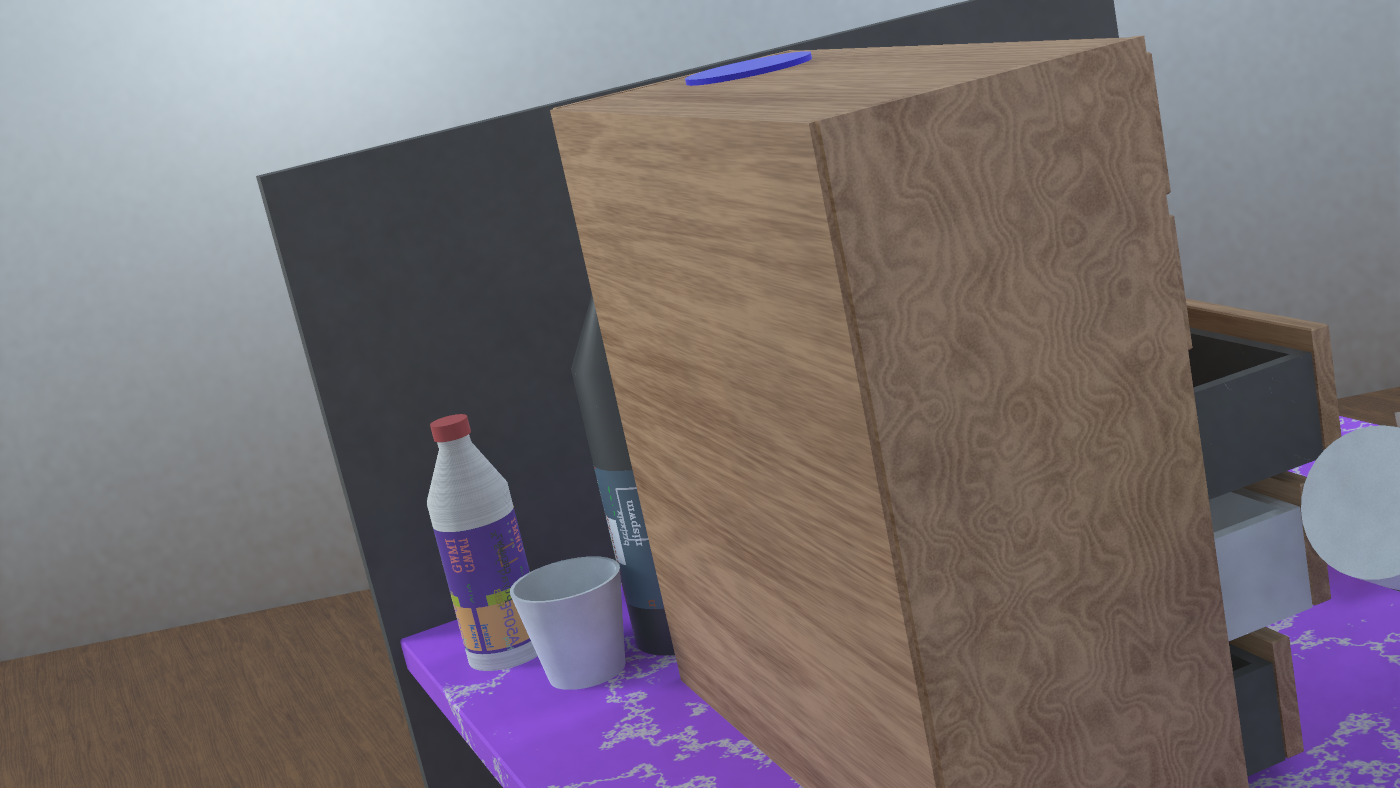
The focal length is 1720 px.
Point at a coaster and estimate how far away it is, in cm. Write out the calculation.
Pixel: (748, 68)
Opposite edges: (686, 81), (811, 55)
Span in the image = sqrt((811 - 686)**2 + (81 - 55)**2) = 128 px
True span ~ 8.4 cm
Distance = focal length * true span / span in the image = 1720 * 8.4 / 128 = 112.9 cm
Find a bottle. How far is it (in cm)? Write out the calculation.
Pixel: (478, 548)
Opposite edges: (448, 416), (510, 667)
Span in the image = sqrt((510 - 448)**2 + (667 - 416)**2) = 259 px
True span ~ 21.1 cm
Distance = focal length * true span / span in the image = 1720 * 21.1 / 259 = 140.1 cm
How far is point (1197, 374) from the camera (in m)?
1.044
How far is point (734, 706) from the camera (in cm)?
118.9
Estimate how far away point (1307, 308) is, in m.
4.161
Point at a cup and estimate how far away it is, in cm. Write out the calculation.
Pixel: (575, 623)
Opposite edges: (530, 638), (621, 608)
Span in the image = sqrt((621 - 530)**2 + (638 - 608)**2) = 96 px
True span ~ 7.3 cm
Distance = focal length * true span / span in the image = 1720 * 7.3 / 96 = 130.8 cm
